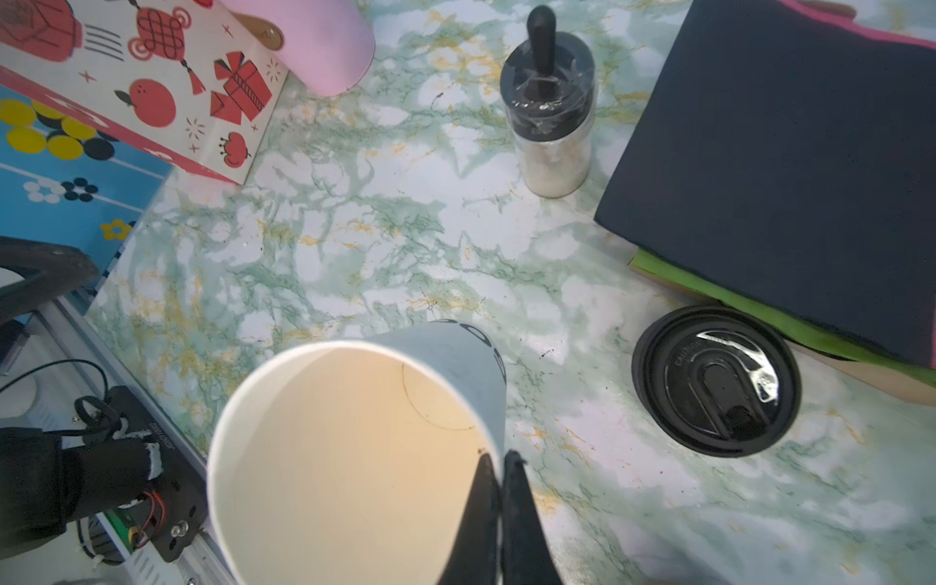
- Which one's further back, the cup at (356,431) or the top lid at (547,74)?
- Looks like the top lid.
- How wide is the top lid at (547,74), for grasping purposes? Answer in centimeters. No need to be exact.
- It measures about 6 cm.
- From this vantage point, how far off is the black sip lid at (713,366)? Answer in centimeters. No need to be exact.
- About 20 cm.
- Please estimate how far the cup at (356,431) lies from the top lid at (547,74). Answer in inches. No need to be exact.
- Straight line: 9 in.
